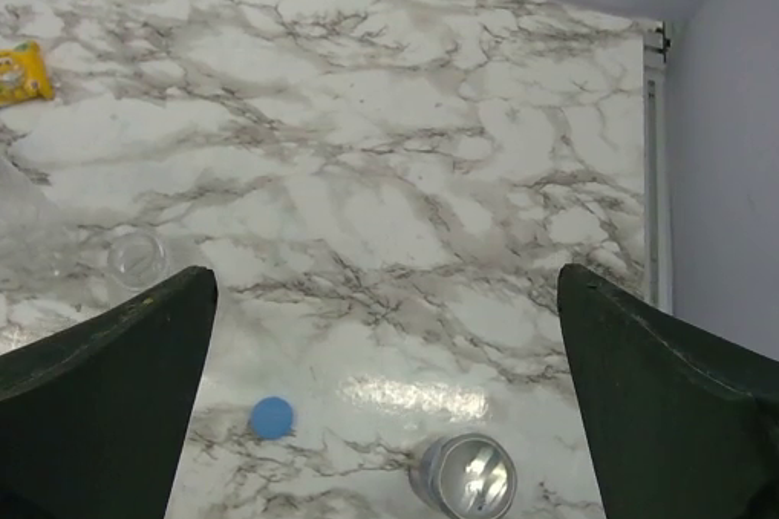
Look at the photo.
Q: Looking down the gripper's axis, how far ahead of the tips is the blue cap near 273,417? Tell me briefly.
A: I'd say 9.3 cm.
Q: How much do the fingers need to go left or right to get in line with the blue cap near 273,417? Tell me briefly.
A: Roughly 10.0 cm to the left for the blue cap near 273,417.
